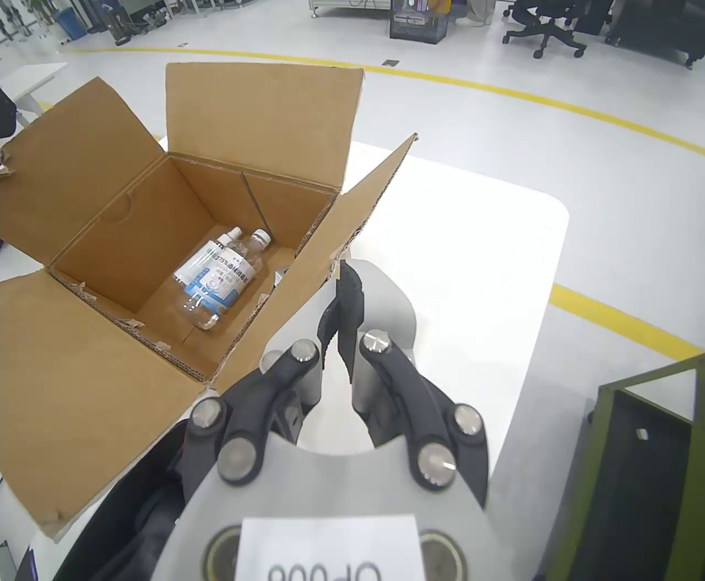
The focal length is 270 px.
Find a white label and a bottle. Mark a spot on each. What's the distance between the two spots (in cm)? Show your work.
White label: at (368, 547), depth ≈ 4.4 cm
Bottle: at (233, 265), depth ≈ 39.0 cm
Offset in the image plane ≈ 17.8 cm
Depth offset = 39.0 - 4.4 = 34.6 cm
Distance = sqrt(offset in the image plane^2 + depth offset^2) = sqrt(17.8^2 + 34.6^2) = 38.9 cm
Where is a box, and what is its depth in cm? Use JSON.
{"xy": [94, 200], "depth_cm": 34.1}
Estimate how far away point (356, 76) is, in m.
0.256
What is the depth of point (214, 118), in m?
0.336
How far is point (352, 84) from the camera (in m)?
0.259
